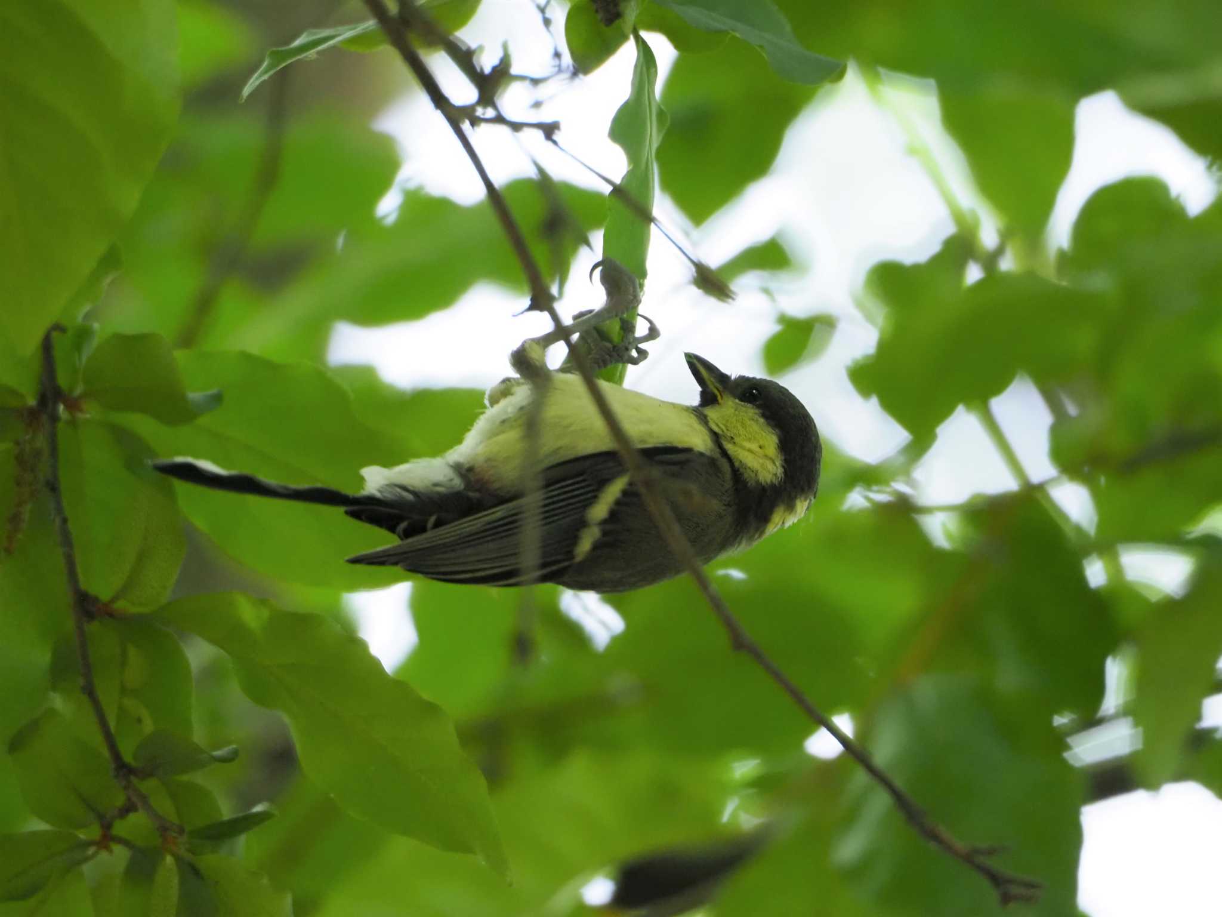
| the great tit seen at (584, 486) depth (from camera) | 41 cm |
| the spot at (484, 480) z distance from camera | 41 cm |
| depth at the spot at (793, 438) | 44 cm |
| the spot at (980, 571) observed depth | 42 cm |
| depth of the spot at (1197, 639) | 38 cm |
